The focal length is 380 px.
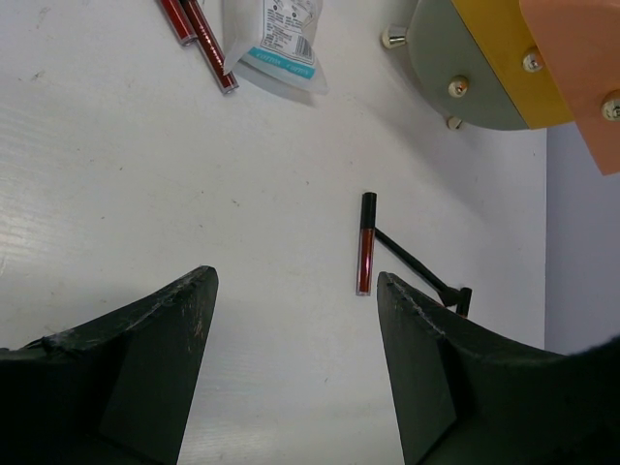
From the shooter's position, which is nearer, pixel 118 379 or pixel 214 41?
pixel 118 379

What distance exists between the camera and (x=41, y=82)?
0.216 m

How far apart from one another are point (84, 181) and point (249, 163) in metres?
0.119

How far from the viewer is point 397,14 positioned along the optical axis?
1.498 feet

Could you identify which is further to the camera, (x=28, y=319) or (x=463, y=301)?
(x=463, y=301)

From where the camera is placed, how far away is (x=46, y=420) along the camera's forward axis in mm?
59

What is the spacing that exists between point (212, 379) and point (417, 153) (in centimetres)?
34.3

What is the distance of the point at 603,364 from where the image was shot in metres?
0.039

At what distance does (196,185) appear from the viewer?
274 millimetres

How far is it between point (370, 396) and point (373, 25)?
39.9cm

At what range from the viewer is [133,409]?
0.083 metres

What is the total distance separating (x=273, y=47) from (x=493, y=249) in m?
0.460

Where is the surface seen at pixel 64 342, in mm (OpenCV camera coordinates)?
(-49, 21, 76)

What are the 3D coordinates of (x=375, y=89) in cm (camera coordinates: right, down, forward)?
(7.2, -16.2, 41.9)

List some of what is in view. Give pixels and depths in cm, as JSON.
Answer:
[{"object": "table", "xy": [295, 282], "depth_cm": 32.7}]

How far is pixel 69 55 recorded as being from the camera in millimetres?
226

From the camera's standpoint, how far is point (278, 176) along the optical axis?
1.059 feet

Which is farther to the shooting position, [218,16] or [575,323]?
[575,323]
